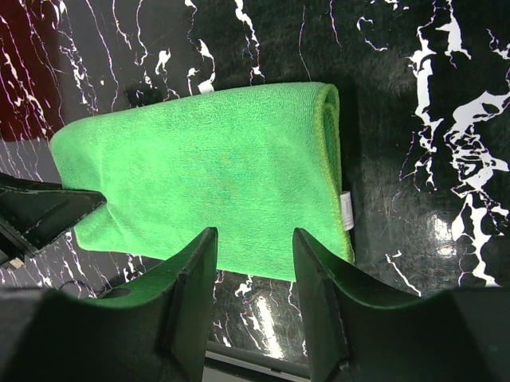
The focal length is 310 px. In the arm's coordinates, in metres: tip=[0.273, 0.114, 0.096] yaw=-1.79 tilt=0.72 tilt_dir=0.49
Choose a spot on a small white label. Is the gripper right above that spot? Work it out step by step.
Small white label: at (346, 203)
Spot straight below the gripper: (307, 193)
Error right in the image ≈ 0.023 m
Error up in the image ≈ -0.006 m
Image right, in the arm's axes = (cos(yaw), sin(yaw)) = (cos(-1.79), sin(-1.79)) = (-0.217, -0.976)
Image up, in the arm's axes = (-sin(yaw), cos(yaw)) = (0.976, -0.217)
Move = error right * image right + error up * image up = 0.023 * (-0.217, -0.976) + (-0.006) * (0.976, -0.217) = (-0.011, -0.021) m
Target = tip + move = (0.273, 0.114) + (-0.011, -0.021) = (0.262, 0.093) m
Length of the move = sqrt((-0.011)^2 + (-0.021)^2) = 0.024 m
Lined up (within 0.02 m)? 0.024 >= 0.02, so no
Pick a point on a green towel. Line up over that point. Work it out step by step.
Green towel: at (241, 162)
Spot straight below the gripper: (307, 193)
Error right in the image ≈ -0.049 m
Error up in the image ≈ 0.015 m
Image right, in the arm's axes = (cos(yaw), sin(yaw)) = (cos(-1.79), sin(-1.79)) = (-0.217, -0.976)
Image up, in the arm's axes = (-sin(yaw), cos(yaw)) = (0.976, -0.217)
Move = error right * image right + error up * image up = -0.049 * (-0.217, -0.976) + 0.015 * (0.976, -0.217) = (0.025, 0.045) m
Target = tip + move = (0.273, 0.114) + (0.025, 0.045) = (0.298, 0.159) m
Length of the move = sqrt(0.025^2 + 0.045^2) = 0.051 m
Lined up already (within 0.02 m)? 0.051 >= 0.02, so no
